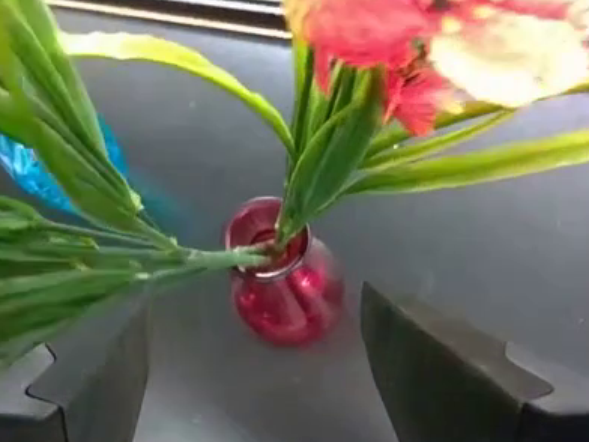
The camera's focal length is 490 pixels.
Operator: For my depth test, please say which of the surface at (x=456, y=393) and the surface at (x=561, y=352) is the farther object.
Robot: It would be the surface at (x=561, y=352).
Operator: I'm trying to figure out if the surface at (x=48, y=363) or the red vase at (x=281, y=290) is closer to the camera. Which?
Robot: Should be the surface at (x=48, y=363).
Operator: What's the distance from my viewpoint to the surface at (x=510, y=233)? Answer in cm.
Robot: Approximately 32.3 cm.
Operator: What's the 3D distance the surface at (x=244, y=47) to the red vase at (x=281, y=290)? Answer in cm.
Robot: The distance is about 25.0 cm.
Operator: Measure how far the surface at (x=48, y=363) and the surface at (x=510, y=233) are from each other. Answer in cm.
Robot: Looks like 30.8 cm.
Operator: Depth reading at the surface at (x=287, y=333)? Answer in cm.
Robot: Roughly 28.9 cm.
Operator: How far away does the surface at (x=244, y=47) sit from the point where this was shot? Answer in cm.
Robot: The camera is 42.2 cm from the surface at (x=244, y=47).
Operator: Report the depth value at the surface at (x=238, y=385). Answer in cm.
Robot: About 30.7 cm.
